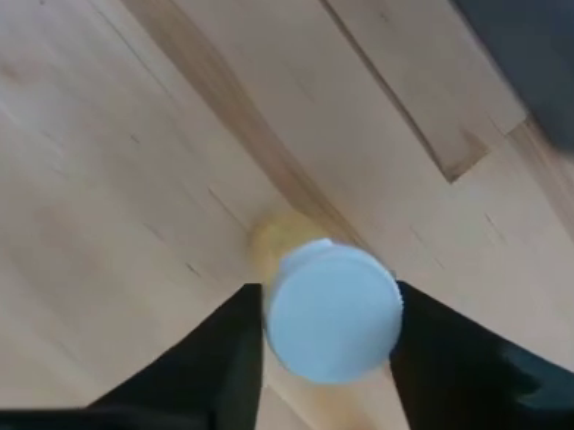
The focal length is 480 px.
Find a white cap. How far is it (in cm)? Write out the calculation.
Location: (335, 297)
Edges: (311, 380), (355, 248)
Span in the image = √((355 - 311)² + (380 - 248)²) = 139 px
Real span ≈ 2.5 cm
Distance from the camera = focal length · real span / span in the image = 480 · 2.5 / 139 = 8.6 cm
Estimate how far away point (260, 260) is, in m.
0.148
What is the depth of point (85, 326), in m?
0.143
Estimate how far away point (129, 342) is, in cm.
14.6
